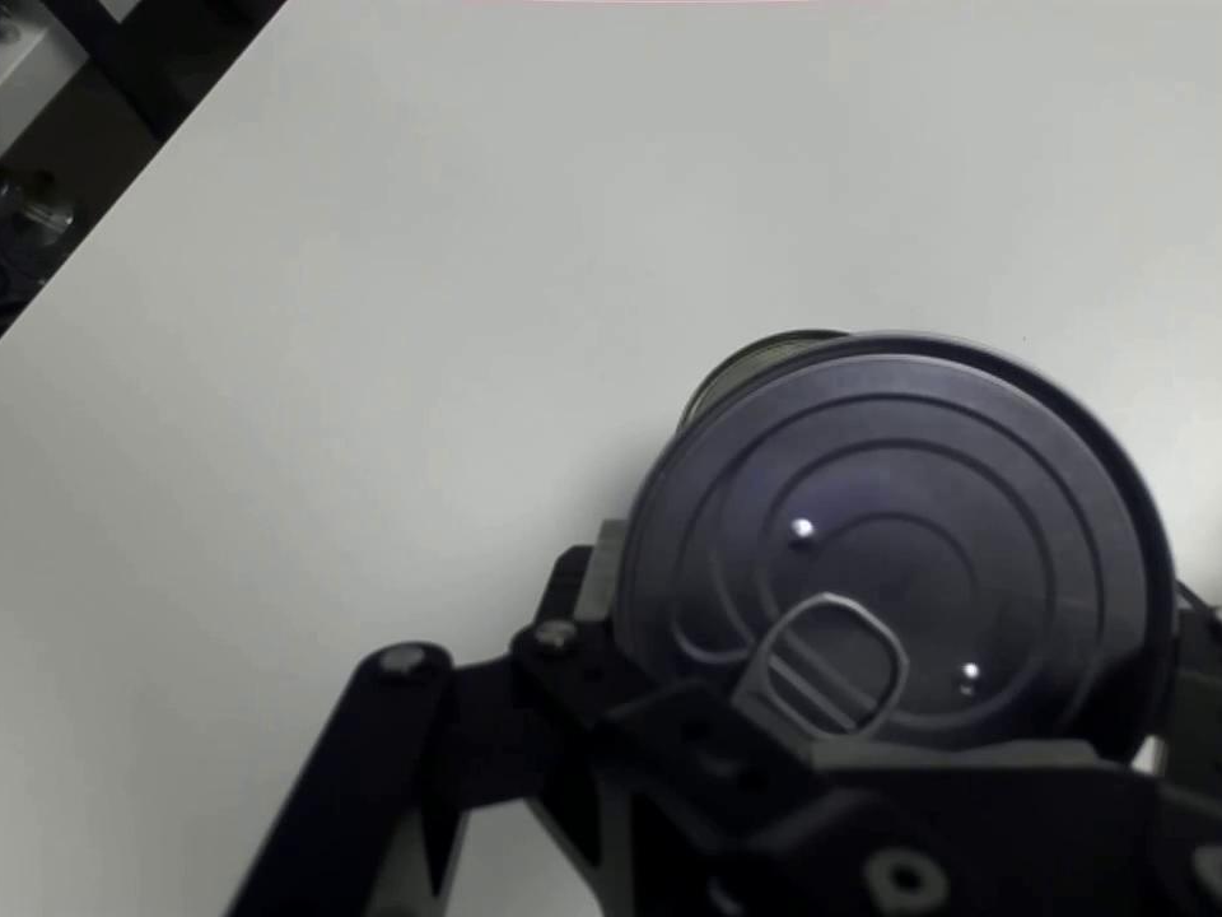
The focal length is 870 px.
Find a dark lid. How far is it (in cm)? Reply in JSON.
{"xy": [898, 492], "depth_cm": 13.8}
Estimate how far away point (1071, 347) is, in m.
0.329
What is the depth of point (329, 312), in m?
0.382
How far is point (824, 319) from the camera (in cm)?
34.6
